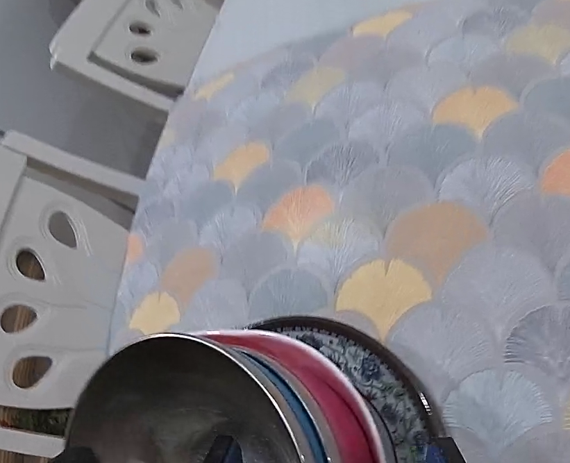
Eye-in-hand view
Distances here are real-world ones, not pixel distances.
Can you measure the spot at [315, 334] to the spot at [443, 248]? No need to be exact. Close to 87 mm.
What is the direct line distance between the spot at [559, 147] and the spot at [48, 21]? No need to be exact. That's roughly 1198 mm.
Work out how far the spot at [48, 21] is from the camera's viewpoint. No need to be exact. I'd say 931 mm.
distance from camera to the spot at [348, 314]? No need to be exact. Somewhere near 243 mm.
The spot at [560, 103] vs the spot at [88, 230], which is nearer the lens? The spot at [560, 103] is closest.
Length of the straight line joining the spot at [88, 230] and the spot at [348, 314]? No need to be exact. Approximately 389 mm.
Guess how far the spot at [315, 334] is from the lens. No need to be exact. Depth: 222 mm.
